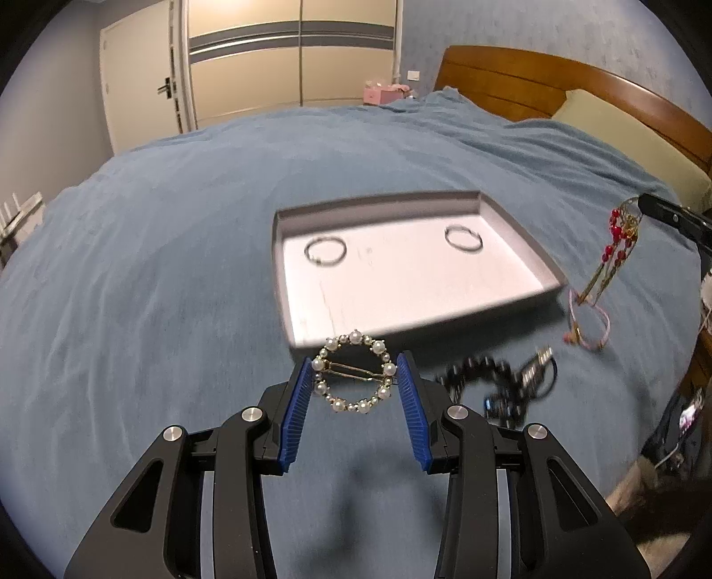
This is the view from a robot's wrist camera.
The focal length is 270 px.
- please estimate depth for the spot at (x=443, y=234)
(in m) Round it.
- I'd say 0.33 m.
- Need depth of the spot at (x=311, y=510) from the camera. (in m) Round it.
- Close to 0.13 m.
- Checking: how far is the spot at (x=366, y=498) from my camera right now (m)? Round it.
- Close to 0.14 m.
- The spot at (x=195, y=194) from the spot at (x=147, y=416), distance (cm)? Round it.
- approx 41 cm
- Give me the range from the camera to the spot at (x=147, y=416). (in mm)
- About 158 mm from the camera.
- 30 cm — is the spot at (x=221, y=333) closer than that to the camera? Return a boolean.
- True
